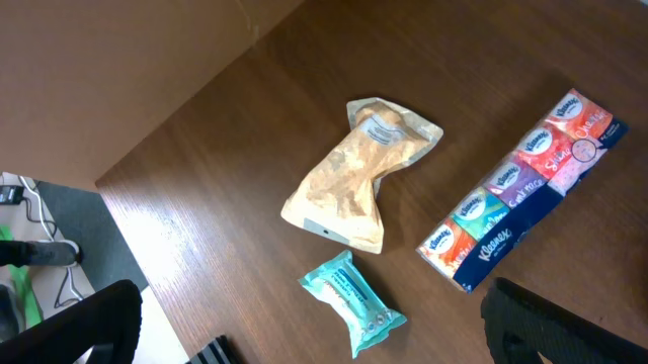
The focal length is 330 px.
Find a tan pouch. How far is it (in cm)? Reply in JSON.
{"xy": [329, 207], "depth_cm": 44.2}
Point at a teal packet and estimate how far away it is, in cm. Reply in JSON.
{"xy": [334, 282], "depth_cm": 40.8}
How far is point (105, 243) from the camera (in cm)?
148.1
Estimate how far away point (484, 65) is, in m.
0.477
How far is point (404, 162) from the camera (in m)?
0.446
